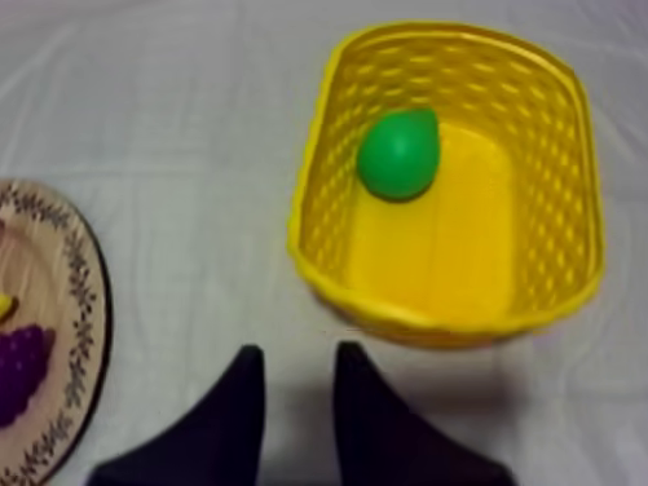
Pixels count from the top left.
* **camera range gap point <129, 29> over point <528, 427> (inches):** 7.1
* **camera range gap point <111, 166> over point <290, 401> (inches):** 3.5
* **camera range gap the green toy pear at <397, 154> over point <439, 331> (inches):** 4.2
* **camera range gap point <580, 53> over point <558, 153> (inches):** 4.6
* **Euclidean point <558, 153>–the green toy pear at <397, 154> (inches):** 4.7
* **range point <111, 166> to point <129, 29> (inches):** 7.3
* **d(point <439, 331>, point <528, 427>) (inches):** 5.4
